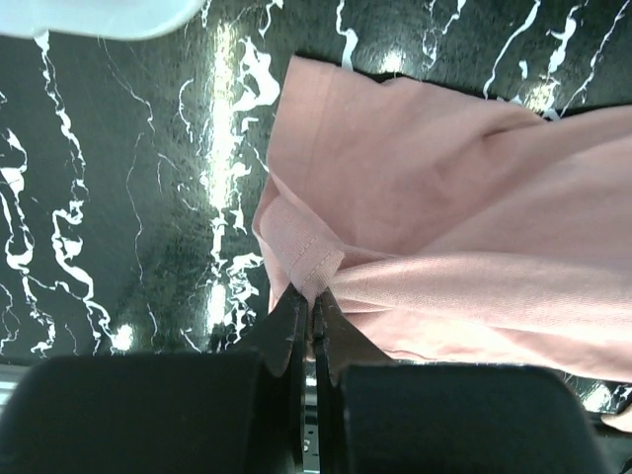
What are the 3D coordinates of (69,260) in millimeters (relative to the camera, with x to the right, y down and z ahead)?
(-200, 16, 308)

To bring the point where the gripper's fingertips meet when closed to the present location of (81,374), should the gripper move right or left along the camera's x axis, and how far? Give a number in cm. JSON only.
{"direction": "left", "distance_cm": 1.9}

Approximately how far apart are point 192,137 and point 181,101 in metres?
0.024

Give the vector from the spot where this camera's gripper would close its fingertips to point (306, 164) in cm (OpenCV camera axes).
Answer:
(-0.5, -6.8, 9.7)

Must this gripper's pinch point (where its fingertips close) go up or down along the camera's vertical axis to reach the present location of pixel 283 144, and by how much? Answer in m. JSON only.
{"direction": "up", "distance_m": 0.080}

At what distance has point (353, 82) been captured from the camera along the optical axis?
233mm

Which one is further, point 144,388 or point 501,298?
point 501,298

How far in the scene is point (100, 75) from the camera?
0.765 feet

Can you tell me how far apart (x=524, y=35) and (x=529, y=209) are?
0.348 feet

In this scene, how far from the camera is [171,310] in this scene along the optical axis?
34.0 cm

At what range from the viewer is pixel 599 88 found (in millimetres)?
242

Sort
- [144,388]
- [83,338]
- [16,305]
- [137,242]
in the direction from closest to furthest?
[144,388] < [137,242] < [16,305] < [83,338]

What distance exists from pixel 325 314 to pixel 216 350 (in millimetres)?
37

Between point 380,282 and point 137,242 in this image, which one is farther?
point 137,242

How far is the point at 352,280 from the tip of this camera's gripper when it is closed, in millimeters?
79

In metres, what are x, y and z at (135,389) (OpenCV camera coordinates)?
(-0.015, 0.013, 0.032)

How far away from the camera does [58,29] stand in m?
0.129

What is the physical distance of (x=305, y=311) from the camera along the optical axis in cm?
11.7

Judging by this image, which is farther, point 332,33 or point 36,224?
point 36,224

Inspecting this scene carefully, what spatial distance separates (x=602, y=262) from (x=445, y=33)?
18.9 cm

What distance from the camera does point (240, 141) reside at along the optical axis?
0.258 metres

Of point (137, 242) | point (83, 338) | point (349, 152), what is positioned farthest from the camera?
point (83, 338)

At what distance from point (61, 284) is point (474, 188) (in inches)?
13.20

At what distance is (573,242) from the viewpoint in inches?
10.25

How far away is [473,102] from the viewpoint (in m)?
0.239

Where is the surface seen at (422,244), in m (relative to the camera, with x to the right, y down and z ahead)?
(0.070, 0.003, 0.258)

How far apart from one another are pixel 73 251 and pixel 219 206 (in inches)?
5.03
